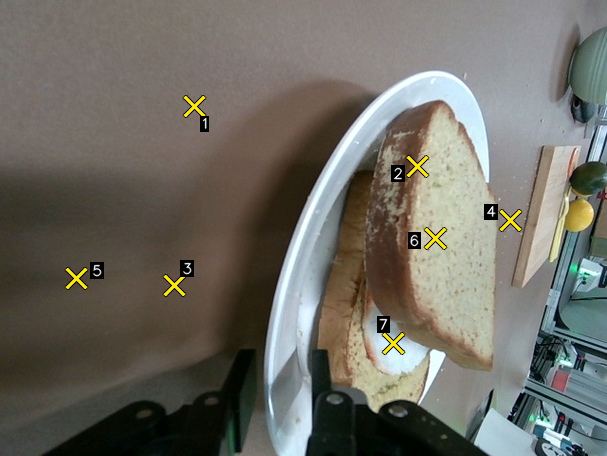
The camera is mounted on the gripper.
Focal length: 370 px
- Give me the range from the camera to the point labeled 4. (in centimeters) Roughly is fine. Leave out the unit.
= 50
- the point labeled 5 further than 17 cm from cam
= No
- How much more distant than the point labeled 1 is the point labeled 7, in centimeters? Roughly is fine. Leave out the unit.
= 8
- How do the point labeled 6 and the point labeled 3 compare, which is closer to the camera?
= point labeled 3
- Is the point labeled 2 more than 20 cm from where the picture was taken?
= No
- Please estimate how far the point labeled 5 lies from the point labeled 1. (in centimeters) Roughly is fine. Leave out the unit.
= 6
